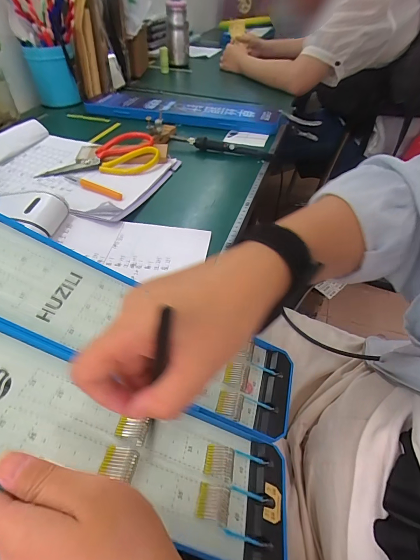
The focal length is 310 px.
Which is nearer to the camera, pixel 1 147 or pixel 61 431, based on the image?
pixel 61 431

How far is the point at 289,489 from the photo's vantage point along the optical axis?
0.284 meters

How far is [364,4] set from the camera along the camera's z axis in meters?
0.772

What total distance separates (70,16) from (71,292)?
835 mm

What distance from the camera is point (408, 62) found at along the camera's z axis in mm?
910

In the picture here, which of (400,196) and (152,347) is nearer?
(152,347)

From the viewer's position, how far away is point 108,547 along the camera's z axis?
5.77 inches

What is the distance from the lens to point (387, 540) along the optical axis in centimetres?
19.8

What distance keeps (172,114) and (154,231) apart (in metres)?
0.426

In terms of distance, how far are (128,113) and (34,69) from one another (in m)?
0.281

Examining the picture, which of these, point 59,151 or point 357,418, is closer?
point 357,418

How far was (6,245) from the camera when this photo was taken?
0.277 m

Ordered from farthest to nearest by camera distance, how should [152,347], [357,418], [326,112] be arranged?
[326,112], [357,418], [152,347]

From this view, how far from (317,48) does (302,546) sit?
3.294 feet

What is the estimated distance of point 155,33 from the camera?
125.9 centimetres

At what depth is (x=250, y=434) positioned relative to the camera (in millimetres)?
260

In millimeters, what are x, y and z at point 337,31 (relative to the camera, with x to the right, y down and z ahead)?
(324, -632, 796)

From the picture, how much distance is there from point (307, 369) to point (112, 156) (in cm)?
47.0

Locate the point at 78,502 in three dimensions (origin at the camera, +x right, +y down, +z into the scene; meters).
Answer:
(-0.066, 0.111, 0.156)

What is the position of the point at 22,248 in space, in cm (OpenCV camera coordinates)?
(-16.9, -2.8, 28.2)

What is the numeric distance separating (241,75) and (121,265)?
1.058 metres

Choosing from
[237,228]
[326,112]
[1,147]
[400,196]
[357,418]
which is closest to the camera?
[400,196]

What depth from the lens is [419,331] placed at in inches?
11.06
